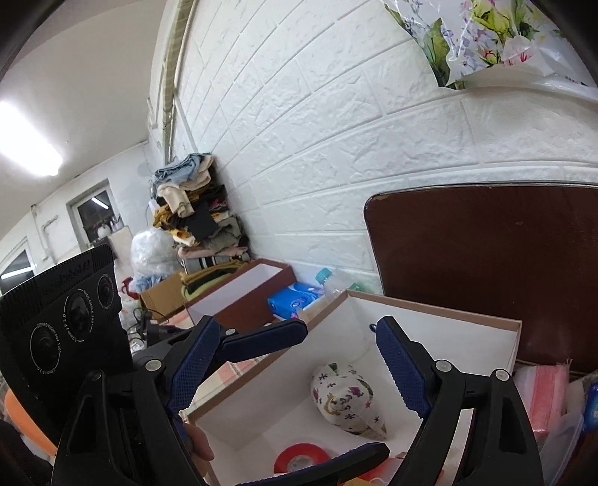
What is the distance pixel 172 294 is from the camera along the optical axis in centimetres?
96.6

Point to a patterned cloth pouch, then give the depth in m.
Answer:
[345,399], 0.203 m

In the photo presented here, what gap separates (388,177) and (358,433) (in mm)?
316

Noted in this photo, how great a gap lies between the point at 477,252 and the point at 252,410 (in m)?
0.346

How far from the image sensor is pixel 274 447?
24.2 cm

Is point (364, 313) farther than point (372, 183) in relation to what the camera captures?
Yes

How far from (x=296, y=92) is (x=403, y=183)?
0.215 m

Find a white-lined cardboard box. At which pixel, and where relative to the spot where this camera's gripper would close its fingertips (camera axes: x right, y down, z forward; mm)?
(440, 318), offset (163, 35, 90)

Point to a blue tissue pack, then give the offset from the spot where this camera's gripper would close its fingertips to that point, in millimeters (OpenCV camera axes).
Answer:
(295, 298), offset (-6, 61, 382)

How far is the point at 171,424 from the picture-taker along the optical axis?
0.046 meters

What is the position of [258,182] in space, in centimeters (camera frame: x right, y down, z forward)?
(-9.3, -17.3, 52.2)

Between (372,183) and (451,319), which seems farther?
(372,183)

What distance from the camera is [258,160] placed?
0.475 metres

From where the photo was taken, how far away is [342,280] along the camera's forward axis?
1.372 ft

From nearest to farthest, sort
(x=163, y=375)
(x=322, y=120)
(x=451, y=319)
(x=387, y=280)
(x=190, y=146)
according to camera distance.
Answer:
(x=163, y=375), (x=451, y=319), (x=322, y=120), (x=387, y=280), (x=190, y=146)

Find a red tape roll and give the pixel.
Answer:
[301, 456]

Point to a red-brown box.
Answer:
(243, 288)

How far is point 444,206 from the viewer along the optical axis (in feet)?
0.680

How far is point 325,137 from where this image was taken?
1.006 feet

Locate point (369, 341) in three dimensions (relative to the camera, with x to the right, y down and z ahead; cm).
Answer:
(12.6, 15.0, 37.0)

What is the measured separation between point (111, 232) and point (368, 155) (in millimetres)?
2323

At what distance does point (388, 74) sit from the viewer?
18.3 cm
